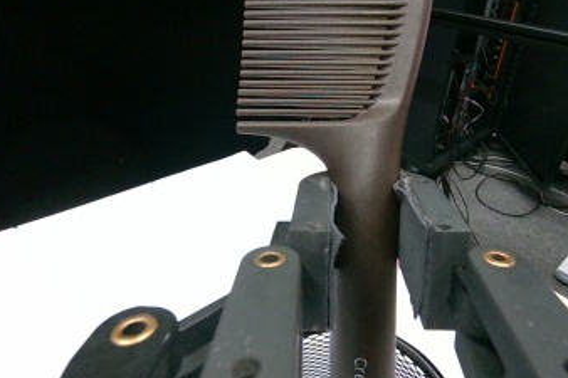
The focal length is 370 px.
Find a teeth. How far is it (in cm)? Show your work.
Pixel: (320, 24)
Opposite edges: (244, 46), (394, 50)
Size in the image = sqrt((394 - 244)^2 + (50 - 46)^2) = 150 px
Real size ≈ 3.9 cm
Distance from the camera = focal length * real size / size in the image = 370 * 3.9 / 150 = 9.6 cm
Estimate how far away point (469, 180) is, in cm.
163.9
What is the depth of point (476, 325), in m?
0.068
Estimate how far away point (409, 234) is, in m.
0.088
